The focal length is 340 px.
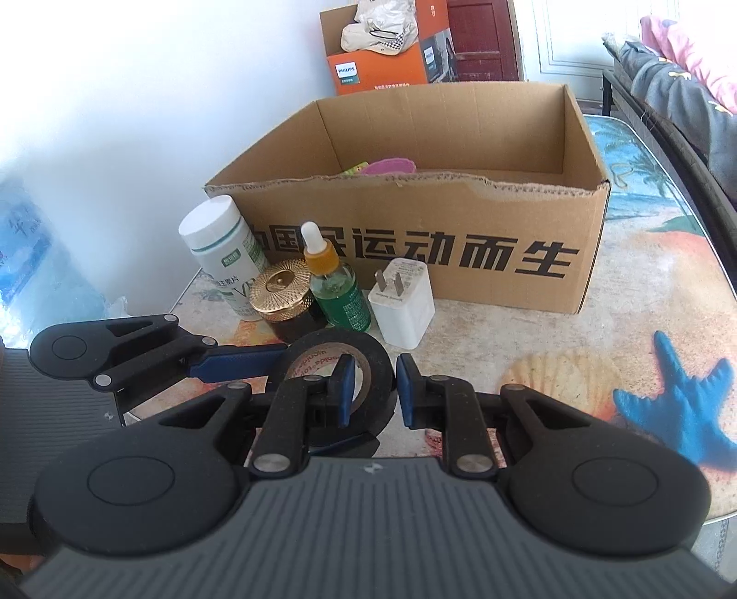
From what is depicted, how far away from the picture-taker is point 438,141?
378 mm

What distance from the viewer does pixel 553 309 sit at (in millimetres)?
225

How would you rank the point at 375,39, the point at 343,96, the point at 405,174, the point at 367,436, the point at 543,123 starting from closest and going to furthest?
the point at 367,436 → the point at 405,174 → the point at 543,123 → the point at 343,96 → the point at 375,39

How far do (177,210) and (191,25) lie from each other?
1.963ft

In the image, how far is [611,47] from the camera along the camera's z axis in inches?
27.56

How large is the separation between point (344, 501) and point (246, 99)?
124.1 cm

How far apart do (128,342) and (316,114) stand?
363 mm

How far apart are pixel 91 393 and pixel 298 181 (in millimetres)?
178

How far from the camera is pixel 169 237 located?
856 mm

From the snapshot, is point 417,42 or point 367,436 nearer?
point 367,436

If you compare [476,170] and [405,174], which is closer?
[405,174]

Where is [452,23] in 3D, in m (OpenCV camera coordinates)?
(0.445, -1.464, 1.489)

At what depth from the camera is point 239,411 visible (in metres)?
0.077

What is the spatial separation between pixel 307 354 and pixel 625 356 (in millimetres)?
207

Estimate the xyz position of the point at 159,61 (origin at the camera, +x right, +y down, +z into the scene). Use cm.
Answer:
(-60.1, -62.5, 67.8)

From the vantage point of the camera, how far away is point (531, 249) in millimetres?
193

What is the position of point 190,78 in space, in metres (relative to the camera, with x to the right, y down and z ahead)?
(-0.547, -0.617, 0.789)

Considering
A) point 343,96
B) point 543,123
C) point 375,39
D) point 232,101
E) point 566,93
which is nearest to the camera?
point 566,93

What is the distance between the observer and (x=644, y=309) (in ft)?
0.670

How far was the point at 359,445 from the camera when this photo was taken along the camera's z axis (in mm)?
124

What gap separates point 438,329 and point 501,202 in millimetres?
107

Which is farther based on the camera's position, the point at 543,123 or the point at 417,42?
the point at 417,42

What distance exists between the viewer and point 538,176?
35.0 cm
